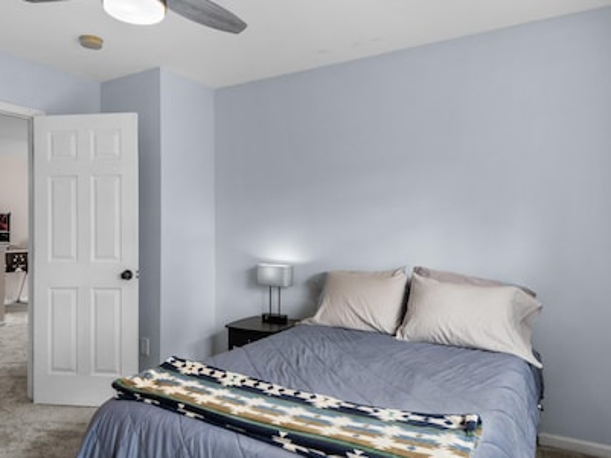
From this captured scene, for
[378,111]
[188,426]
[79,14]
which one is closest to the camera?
[188,426]

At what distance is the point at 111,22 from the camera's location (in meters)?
2.77

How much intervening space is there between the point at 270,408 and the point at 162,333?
7.11 ft

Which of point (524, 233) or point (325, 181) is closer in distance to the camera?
point (524, 233)

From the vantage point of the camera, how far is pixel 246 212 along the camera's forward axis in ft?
12.8

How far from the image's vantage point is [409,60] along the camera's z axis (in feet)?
10.6

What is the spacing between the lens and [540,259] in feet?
9.28

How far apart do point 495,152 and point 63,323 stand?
3223 millimetres

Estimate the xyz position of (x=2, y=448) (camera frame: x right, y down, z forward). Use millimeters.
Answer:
(-1754, 1266, 2629)

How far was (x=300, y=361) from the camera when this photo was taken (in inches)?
88.2

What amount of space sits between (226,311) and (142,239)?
94 cm

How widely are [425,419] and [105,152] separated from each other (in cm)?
286

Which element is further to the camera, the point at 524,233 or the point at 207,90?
the point at 207,90

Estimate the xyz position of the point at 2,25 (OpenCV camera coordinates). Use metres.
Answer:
(-1.84, -1.24, 2.75)

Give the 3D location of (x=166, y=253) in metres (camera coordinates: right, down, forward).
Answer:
(-1.08, 0.19, 3.57)

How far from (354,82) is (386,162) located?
2.12 feet

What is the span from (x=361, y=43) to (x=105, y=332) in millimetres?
2734

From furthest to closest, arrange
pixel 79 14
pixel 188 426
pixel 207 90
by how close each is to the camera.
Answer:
pixel 207 90, pixel 79 14, pixel 188 426

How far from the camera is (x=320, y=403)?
1.67 metres

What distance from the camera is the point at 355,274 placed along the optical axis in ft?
10.5

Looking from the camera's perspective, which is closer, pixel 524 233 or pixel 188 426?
pixel 188 426

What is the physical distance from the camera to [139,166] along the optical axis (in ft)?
11.9

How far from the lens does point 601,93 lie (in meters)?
2.69
